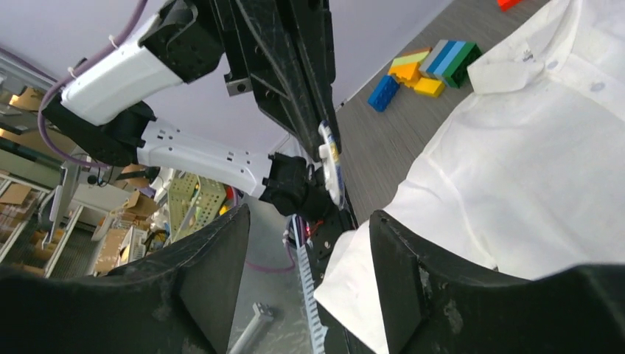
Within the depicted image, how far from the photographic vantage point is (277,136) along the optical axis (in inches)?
33.98

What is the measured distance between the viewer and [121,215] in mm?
3303

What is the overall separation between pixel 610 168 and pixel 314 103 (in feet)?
1.094

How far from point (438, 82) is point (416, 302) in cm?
53.1

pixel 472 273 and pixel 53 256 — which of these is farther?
pixel 53 256

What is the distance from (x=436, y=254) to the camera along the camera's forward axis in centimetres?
8.9

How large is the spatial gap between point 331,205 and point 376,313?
21.7 centimetres

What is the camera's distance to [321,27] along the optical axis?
0.561 ft

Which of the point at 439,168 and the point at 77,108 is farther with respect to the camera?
the point at 439,168

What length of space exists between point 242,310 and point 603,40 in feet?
2.351

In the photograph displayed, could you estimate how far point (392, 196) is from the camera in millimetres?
514

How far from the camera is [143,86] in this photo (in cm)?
34.6

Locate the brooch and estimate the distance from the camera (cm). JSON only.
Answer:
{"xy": [330, 166], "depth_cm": 15.1}

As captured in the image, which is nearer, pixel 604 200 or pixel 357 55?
pixel 604 200

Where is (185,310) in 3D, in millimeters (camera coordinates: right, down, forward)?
(-30, 31, 75)

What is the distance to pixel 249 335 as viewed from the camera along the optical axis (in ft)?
1.891

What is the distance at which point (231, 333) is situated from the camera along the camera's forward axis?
2.119 feet

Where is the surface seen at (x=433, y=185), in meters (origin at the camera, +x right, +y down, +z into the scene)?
(0.171, 0.011, 0.460)
